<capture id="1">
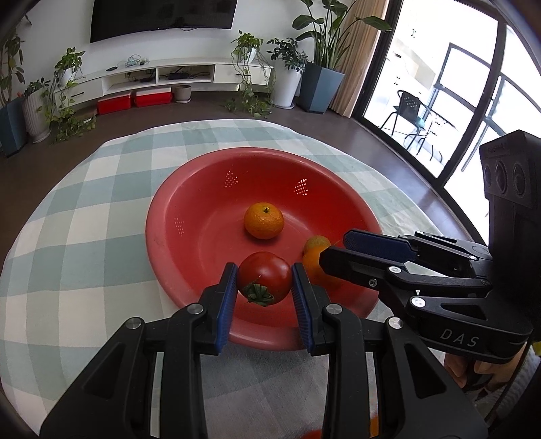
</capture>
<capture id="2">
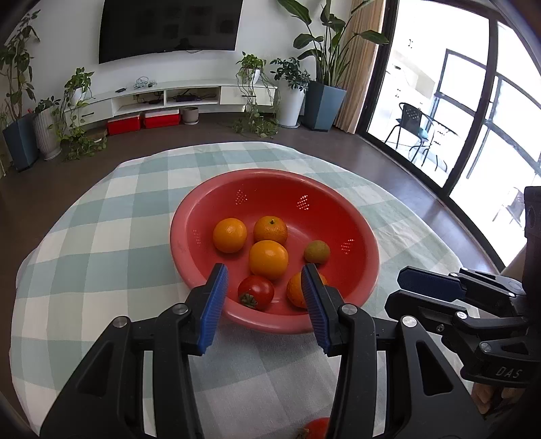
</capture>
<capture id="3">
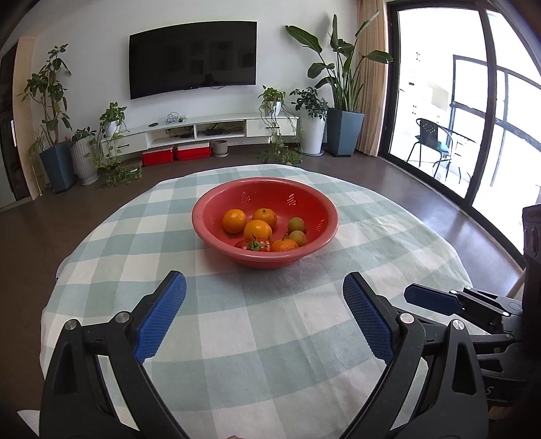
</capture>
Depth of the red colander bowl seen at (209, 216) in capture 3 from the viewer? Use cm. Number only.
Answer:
29.4
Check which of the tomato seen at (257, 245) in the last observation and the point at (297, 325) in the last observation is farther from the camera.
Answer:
tomato seen at (257, 245) in the last observation
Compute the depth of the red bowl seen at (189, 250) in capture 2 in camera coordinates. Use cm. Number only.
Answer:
15.6
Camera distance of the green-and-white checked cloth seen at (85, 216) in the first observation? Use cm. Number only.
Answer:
17.2
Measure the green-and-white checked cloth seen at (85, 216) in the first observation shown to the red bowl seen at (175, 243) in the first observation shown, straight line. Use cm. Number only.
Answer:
14.1
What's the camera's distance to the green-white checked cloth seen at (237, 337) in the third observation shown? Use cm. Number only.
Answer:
18.0
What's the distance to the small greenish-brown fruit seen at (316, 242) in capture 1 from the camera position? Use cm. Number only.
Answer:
18.8
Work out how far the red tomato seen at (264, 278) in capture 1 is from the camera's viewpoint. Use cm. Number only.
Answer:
10.3
